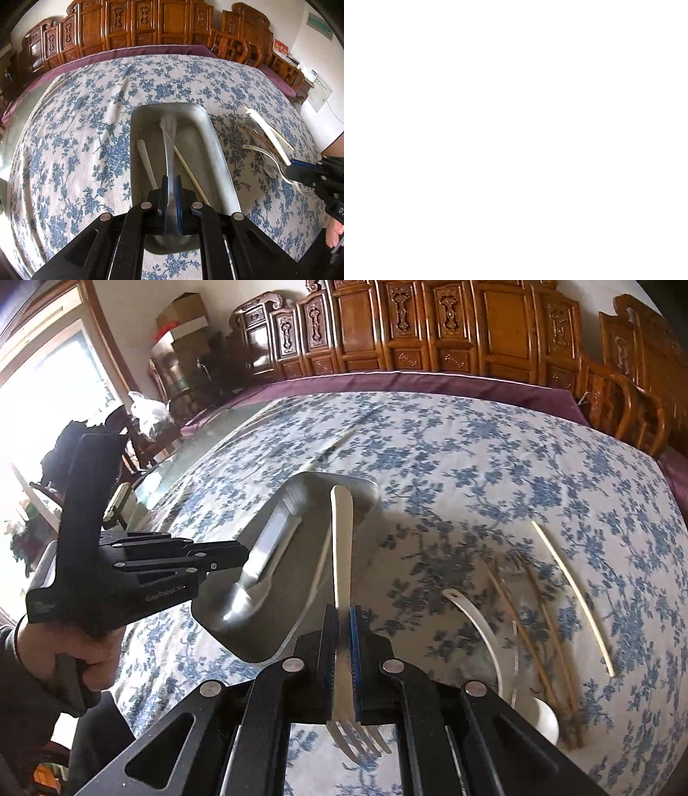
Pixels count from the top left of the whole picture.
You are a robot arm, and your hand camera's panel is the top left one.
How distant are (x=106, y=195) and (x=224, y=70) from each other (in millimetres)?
552

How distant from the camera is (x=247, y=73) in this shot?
0.47 m

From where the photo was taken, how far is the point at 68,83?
1.103 ft

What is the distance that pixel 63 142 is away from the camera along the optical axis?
0.22 meters

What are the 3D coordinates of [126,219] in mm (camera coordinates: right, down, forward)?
(-26, 42, 65)

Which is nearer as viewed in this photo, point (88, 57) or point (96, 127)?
point (96, 127)

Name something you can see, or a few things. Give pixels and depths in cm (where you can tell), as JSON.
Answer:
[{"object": "pale chopstick", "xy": [189, 172], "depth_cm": 20.4}, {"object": "metal spoon", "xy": [169, 138]}, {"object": "grey metal tray", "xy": [217, 151]}, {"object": "white spoon", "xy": [146, 159], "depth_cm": 20.3}]

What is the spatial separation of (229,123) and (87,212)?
13.00 inches

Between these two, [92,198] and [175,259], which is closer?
[175,259]

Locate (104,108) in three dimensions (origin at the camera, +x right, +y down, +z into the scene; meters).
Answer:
(-0.158, -0.089, 0.272)

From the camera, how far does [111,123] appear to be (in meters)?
0.25

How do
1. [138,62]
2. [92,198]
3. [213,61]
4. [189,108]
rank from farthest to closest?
[213,61], [138,62], [189,108], [92,198]

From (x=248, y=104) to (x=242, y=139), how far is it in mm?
149

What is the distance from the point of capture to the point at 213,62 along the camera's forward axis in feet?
1.53

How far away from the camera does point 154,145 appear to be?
0.737 ft

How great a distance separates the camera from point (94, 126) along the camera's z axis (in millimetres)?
245

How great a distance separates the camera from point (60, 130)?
0.23 meters

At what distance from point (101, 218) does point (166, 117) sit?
0.651ft
